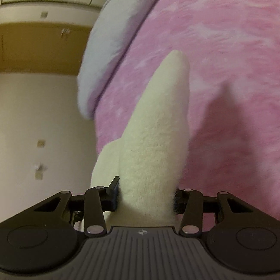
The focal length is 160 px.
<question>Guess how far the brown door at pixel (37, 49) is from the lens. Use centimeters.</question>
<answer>145.1 centimeters.</answer>
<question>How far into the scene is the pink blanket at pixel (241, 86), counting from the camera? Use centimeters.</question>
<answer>23.4 centimeters.</answer>
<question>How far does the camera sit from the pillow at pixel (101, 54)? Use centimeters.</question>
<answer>77.7 centimeters.</answer>
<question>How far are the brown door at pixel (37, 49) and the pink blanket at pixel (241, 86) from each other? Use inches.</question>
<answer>84.6 inches.</answer>
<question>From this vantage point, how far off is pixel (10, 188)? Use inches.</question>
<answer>48.1 inches.</answer>
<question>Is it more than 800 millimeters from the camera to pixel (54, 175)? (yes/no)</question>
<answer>Yes.</answer>
